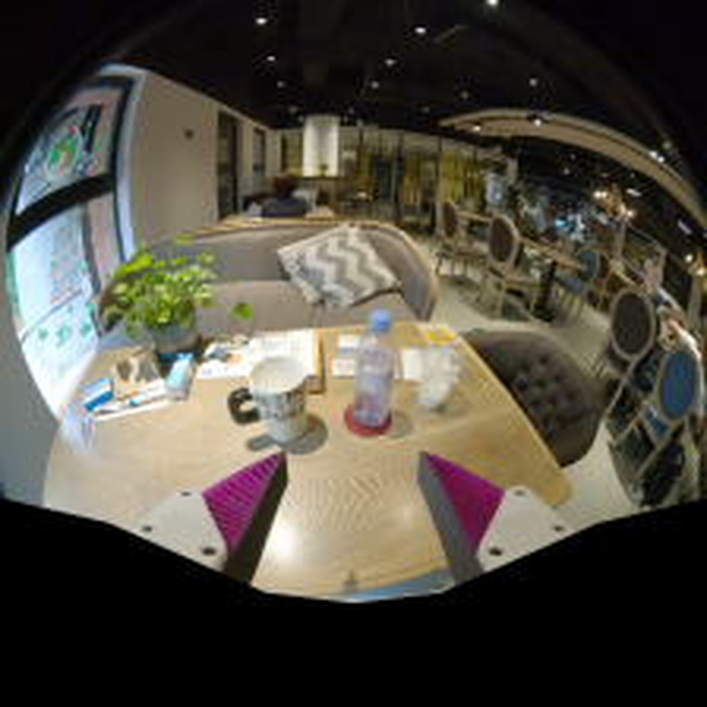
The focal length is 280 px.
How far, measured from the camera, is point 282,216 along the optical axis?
194.6cm

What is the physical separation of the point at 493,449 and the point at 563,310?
3569mm

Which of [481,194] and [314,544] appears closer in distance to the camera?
[314,544]

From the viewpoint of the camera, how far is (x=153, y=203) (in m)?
1.442

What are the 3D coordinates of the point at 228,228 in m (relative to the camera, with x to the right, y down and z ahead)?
(-0.744, -0.724, 1.384)

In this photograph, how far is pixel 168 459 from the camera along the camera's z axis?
0.382 m

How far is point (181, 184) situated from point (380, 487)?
284.9 cm

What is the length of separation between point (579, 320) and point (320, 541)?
390.0cm

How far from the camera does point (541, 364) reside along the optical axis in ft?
2.751

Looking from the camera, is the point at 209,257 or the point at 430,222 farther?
the point at 430,222

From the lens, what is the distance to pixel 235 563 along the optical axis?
0.197 feet

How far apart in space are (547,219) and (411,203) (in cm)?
377.3

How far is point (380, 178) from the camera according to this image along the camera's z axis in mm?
5188

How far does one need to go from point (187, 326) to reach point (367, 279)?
94.6 cm

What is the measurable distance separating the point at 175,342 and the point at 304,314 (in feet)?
2.387

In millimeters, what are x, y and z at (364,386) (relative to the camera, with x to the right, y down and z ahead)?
(14, 53, 421)

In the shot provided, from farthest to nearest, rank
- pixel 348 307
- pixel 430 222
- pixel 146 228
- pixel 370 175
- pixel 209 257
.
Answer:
pixel 430 222 > pixel 370 175 > pixel 146 228 > pixel 348 307 > pixel 209 257

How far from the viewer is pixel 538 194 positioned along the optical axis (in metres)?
4.395

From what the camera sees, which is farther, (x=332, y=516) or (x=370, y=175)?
(x=370, y=175)

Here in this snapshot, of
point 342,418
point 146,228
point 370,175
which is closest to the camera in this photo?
point 342,418

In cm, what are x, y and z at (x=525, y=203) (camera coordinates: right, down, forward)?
(401.8, -350.2, 483.5)

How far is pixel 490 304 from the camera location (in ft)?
8.975

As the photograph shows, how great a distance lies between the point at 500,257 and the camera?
218.6 centimetres
